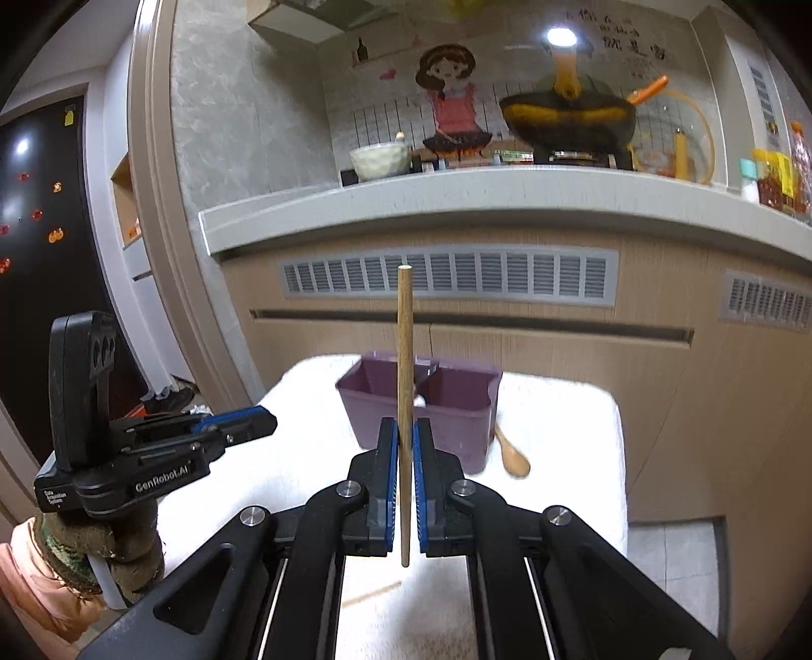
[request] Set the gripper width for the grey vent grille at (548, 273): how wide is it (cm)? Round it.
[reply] around 8 cm
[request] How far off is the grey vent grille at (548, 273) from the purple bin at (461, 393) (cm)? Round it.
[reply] around 20 cm
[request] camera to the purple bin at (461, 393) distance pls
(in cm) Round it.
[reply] around 38 cm
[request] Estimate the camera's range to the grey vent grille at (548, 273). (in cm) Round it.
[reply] around 39 cm
